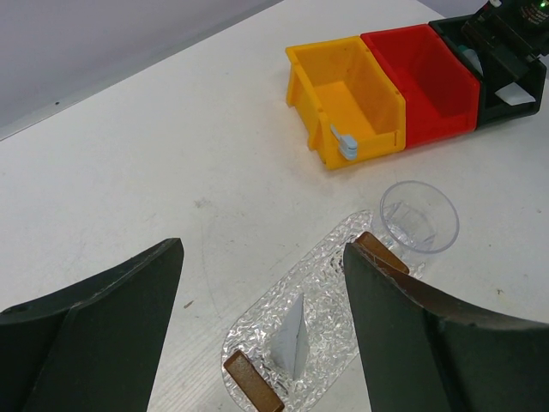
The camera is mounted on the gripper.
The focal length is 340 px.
Ignore everything else; how wide is the yellow bin (cm)? Just the number.
13.7
Tell me the distance from the viewpoint to the yellow bin. I need it in cm. Just the number.
53.3
